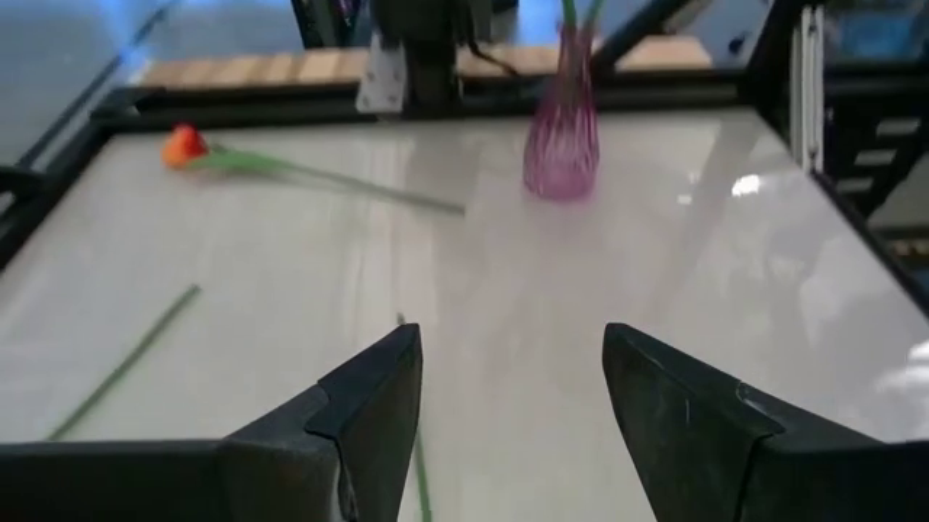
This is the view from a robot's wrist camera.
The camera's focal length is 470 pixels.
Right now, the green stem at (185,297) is 13.7 inches from the gripper tips.
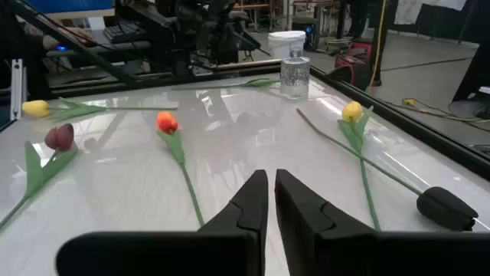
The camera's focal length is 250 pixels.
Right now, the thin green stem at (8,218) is 13.7 inches from the gripper tips.
